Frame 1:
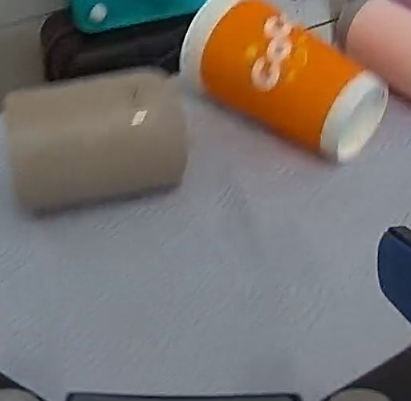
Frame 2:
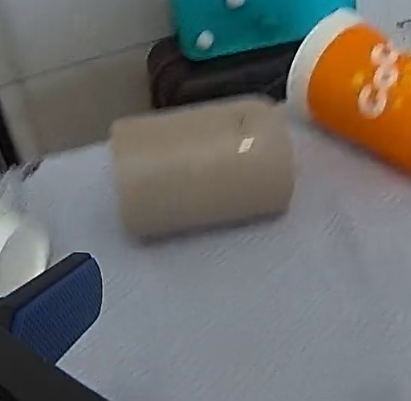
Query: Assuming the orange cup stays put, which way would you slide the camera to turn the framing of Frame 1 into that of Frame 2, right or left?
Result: Left
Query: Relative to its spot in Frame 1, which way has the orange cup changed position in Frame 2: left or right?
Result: Right
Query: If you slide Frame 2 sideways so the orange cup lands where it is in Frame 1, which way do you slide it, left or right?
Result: Left
